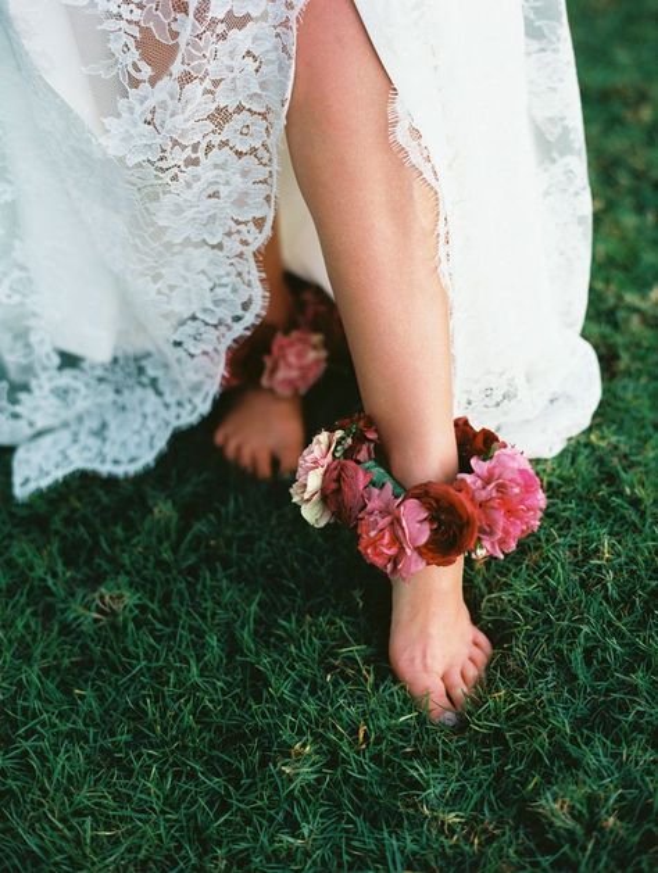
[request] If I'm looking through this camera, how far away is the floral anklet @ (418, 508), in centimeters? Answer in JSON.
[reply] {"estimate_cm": 123.6}
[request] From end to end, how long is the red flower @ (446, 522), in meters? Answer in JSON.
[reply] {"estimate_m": 0.070}
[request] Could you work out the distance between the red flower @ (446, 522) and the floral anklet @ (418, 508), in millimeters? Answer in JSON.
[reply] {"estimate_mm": 27}
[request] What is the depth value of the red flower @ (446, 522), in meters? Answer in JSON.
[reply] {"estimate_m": 1.229}
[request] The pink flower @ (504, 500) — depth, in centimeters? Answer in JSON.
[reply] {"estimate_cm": 125.1}
